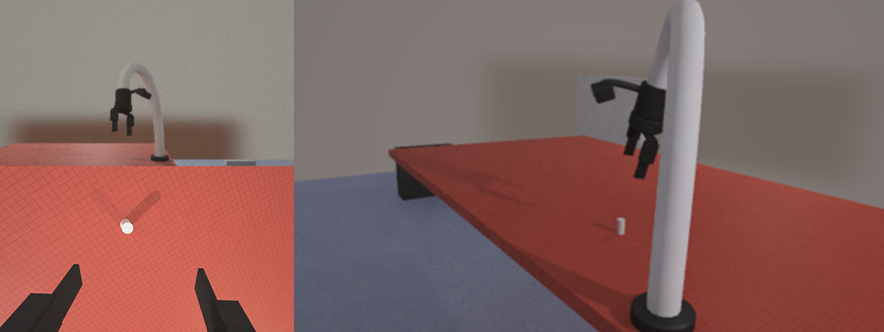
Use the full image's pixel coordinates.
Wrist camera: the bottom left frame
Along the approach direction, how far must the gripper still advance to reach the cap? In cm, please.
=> 11.8
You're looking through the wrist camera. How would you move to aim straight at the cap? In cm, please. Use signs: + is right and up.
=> [-2.6, +0.1]
